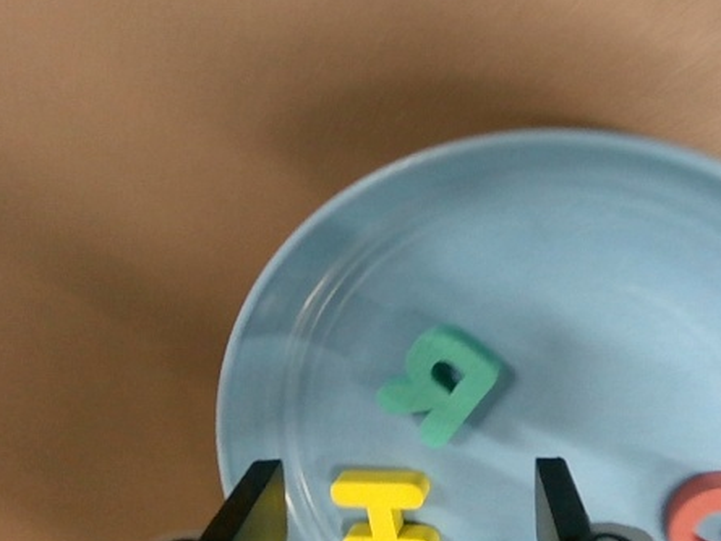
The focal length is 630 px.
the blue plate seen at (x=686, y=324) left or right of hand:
right
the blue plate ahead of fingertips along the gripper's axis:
0.4 in
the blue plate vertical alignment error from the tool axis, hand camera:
up 1.6 in
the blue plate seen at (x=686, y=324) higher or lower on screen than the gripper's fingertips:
higher
